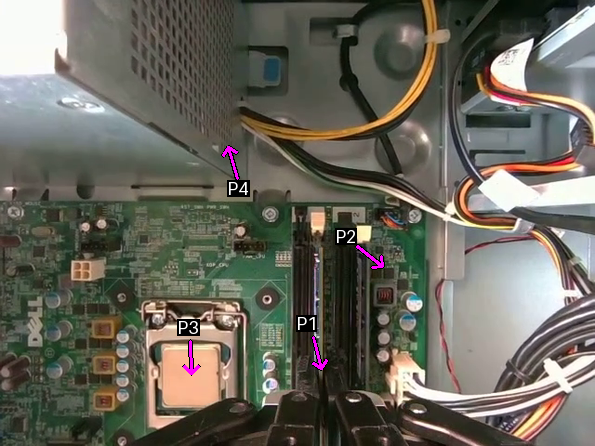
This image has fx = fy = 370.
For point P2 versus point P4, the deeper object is point P2.
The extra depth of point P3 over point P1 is 42 millimeters.
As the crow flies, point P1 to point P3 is 77 millimeters.
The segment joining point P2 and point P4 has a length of 95 millimeters.
